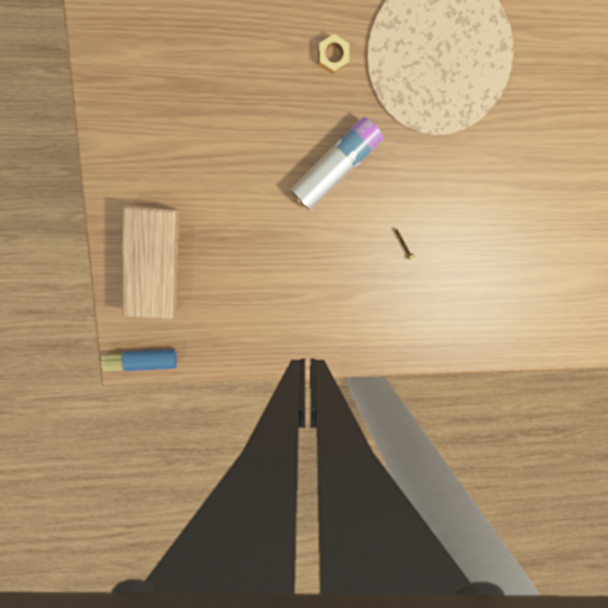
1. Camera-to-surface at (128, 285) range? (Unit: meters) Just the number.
0.323
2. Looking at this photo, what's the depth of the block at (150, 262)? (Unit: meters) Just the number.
0.321
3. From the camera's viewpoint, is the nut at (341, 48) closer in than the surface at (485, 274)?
Yep
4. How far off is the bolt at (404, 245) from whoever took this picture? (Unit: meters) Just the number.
0.356
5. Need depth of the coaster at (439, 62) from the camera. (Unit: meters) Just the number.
0.328
